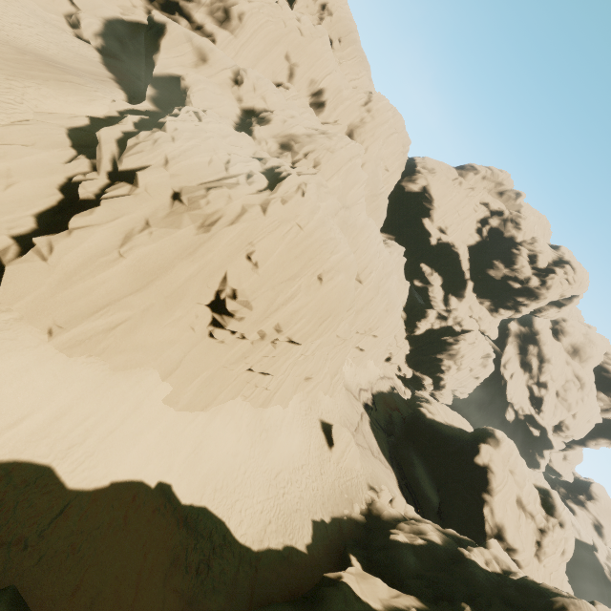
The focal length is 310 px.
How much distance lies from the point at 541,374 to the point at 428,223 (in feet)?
140

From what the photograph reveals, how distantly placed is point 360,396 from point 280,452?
2006cm

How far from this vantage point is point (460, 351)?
2157 inches

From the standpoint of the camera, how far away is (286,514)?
17781 mm

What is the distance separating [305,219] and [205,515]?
14.7m

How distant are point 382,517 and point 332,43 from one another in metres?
55.2

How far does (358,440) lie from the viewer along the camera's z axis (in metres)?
30.5

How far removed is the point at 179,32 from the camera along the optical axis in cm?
2525

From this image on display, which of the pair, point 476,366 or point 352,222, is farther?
point 476,366

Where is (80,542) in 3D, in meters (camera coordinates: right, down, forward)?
(-6.63, 7.00, 9.01)

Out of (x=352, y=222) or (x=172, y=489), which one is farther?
(x=352, y=222)

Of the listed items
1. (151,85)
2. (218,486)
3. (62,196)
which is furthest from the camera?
(151,85)

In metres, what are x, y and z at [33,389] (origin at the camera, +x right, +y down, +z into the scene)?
(-8.37, 2.57, 9.41)

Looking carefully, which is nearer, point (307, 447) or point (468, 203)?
point (307, 447)

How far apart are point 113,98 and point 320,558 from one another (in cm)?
3076

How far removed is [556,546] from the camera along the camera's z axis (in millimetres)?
30125

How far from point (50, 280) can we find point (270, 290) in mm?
8214

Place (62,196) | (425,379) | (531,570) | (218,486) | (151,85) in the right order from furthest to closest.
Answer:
(425,379) → (531,570) → (151,85) → (218,486) → (62,196)

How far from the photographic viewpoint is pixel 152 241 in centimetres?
1194

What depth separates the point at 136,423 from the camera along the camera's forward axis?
11.9m

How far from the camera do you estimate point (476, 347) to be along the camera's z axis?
180ft

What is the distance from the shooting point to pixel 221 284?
46.8 ft

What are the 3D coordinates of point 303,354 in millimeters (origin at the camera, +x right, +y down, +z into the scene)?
(-158, 3259, 20250)
